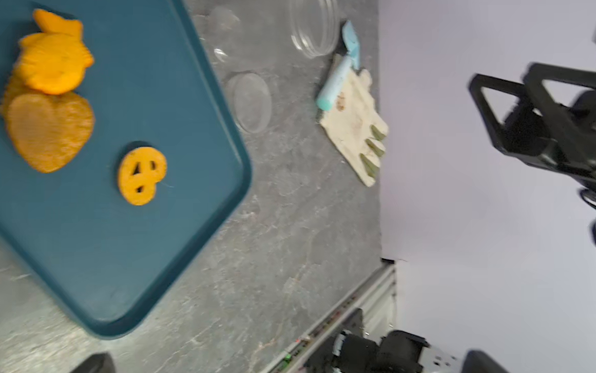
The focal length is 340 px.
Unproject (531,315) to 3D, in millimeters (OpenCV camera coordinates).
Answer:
(474, 247, 743)

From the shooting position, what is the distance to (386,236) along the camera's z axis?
872mm

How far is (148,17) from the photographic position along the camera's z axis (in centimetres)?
28.6

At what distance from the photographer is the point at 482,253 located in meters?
0.77

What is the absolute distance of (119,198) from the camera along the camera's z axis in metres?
0.27

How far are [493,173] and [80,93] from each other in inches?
29.16

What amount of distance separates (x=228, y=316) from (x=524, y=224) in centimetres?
62.6

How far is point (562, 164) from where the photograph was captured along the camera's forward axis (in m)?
0.29

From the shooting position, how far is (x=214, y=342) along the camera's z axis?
0.38 meters

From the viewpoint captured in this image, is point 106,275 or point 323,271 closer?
point 106,275

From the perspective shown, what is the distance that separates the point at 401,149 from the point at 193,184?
1.941 feet

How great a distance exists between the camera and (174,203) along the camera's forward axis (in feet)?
1.04

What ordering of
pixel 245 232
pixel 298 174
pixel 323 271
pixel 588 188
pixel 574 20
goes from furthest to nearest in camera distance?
pixel 574 20, pixel 323 271, pixel 298 174, pixel 245 232, pixel 588 188

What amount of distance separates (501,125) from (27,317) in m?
0.41

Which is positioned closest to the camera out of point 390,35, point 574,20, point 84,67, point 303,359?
point 84,67

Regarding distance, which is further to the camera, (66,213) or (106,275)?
(106,275)

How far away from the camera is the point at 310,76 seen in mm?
514

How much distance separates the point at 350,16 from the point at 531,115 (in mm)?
384

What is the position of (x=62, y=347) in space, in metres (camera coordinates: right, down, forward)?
(-0.172, 0.109, 0.245)

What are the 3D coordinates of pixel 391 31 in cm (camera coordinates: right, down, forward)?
(20.8, -32.5, 78.0)

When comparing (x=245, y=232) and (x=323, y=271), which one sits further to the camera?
(x=323, y=271)

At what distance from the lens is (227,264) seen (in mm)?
386

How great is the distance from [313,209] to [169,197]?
0.887 feet
